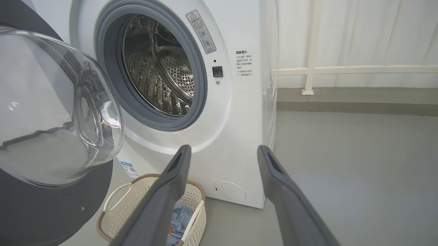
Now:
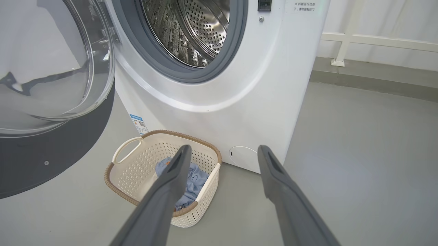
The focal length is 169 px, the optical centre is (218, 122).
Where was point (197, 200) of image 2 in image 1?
[183, 238]
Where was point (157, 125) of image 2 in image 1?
[149, 169]
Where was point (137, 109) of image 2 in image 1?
[127, 156]
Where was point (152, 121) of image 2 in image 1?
[144, 166]
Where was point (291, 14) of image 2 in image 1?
[237, 78]
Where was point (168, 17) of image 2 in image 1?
[152, 75]
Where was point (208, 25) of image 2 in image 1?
[187, 77]
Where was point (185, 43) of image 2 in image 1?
[168, 93]
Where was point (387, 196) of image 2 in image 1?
[365, 213]
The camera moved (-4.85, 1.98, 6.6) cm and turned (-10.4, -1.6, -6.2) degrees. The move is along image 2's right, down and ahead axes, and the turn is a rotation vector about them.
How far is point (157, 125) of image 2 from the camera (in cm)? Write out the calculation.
Same point in image 1: (149, 169)
Lens distortion: small
With the camera's turn undone = (149, 169) rotated by (10.4, 1.6, 6.2) degrees = (153, 130)
Disparity in y = 130 − 125 = 5 px, too small to triangulate
Depth ≈ 59.0 cm
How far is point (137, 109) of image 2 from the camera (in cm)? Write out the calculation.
Same point in image 1: (127, 156)
Lens distortion: small
With the camera's turn undone = (127, 156) rotated by (10.4, 1.6, 6.2) degrees = (133, 115)
Disparity in y = 115 − 109 = 6 px, too small to triangulate
Depth ≈ 57.8 cm
